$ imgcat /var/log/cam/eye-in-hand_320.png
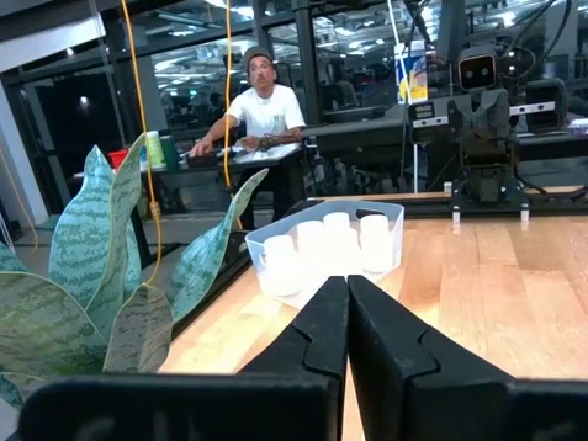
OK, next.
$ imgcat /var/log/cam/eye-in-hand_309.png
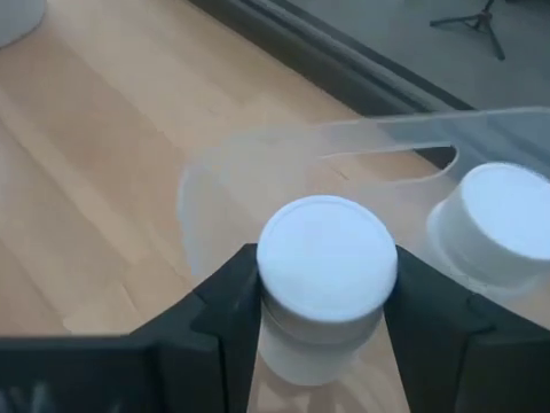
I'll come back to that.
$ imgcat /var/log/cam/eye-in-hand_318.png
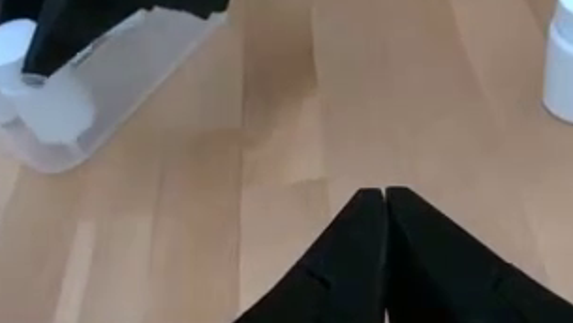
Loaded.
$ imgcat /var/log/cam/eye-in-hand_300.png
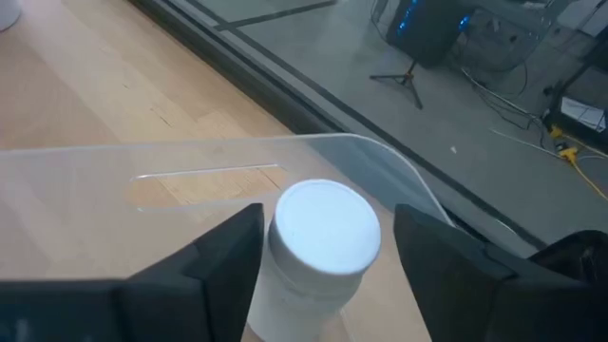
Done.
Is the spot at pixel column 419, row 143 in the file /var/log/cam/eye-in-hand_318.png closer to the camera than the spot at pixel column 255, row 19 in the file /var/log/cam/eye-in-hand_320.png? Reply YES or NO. YES
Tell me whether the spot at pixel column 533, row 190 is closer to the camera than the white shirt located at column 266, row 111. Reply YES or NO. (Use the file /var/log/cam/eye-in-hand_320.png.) YES
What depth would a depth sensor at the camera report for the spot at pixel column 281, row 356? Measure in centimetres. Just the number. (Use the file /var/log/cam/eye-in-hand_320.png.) 6
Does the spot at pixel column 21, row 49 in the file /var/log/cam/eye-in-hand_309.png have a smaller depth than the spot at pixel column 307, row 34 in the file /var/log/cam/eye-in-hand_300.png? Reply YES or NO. YES
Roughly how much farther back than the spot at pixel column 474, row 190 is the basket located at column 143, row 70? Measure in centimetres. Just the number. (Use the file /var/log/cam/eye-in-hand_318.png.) 8
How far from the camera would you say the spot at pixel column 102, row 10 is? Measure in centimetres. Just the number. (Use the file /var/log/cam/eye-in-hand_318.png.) 29
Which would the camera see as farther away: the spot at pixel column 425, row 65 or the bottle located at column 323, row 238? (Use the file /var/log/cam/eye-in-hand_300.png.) spot at pixel column 425, row 65
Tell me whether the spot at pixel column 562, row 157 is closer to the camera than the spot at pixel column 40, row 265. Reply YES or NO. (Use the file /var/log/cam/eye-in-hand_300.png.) NO
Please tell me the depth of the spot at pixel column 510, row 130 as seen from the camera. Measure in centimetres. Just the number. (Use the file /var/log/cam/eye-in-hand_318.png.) 32
